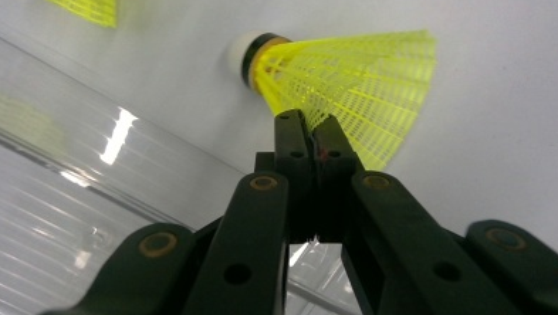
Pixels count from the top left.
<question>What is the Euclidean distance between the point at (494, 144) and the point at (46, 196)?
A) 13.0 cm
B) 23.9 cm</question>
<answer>B) 23.9 cm</answer>
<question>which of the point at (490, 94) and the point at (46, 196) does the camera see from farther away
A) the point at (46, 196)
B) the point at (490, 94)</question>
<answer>A) the point at (46, 196)</answer>
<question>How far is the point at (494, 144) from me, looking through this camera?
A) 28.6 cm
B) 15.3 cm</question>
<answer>B) 15.3 cm</answer>
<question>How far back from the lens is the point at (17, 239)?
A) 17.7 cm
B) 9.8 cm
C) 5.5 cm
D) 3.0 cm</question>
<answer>A) 17.7 cm</answer>
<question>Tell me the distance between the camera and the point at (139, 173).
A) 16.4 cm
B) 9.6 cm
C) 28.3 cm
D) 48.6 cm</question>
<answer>A) 16.4 cm</answer>
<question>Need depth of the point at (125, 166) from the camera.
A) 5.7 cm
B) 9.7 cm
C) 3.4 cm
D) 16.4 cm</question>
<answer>D) 16.4 cm</answer>
